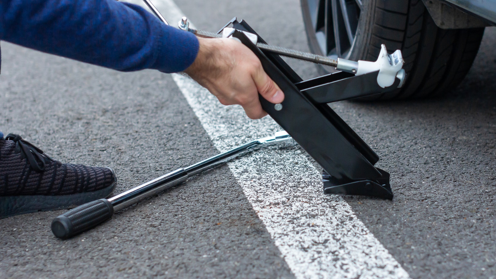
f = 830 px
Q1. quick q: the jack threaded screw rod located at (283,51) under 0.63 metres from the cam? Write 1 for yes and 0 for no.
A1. 0

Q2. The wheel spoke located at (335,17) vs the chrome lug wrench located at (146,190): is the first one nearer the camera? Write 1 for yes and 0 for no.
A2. 0

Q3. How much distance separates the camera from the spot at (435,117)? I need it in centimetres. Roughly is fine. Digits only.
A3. 133

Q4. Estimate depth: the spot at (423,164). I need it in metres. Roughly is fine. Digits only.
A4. 1.17

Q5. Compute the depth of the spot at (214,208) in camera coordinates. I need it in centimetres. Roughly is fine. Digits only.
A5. 108

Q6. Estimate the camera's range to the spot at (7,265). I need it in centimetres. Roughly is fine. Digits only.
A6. 99

